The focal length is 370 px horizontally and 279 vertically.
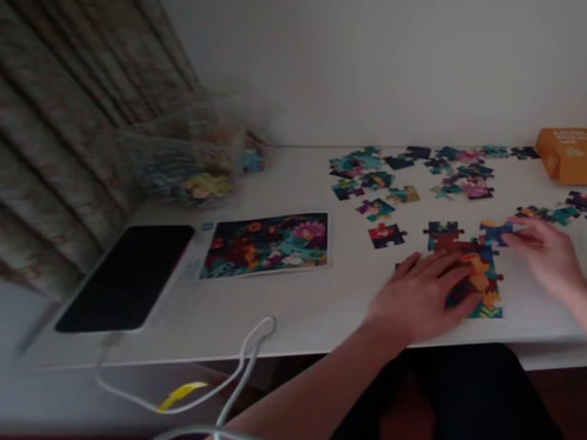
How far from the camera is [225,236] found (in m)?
0.609

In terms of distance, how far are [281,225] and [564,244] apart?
398 millimetres

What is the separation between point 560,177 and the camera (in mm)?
501

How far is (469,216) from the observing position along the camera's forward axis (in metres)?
0.519

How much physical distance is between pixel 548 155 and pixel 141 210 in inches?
25.78

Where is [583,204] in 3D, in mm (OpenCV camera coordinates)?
(448, -24, 476)

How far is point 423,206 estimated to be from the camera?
21.78 inches

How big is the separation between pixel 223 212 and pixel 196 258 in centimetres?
9.6

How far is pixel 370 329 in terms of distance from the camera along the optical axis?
40.8cm

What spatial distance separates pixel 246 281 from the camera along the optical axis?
0.546 m

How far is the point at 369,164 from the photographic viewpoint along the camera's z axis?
0.651 m

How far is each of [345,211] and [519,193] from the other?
0.950ft

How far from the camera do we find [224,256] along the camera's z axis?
584 mm

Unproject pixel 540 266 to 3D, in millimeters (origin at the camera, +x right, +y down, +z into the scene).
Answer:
(277, 80, 373)

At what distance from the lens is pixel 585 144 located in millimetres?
492

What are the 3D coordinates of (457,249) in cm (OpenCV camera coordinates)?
(21.6, 6.0, 48.0)
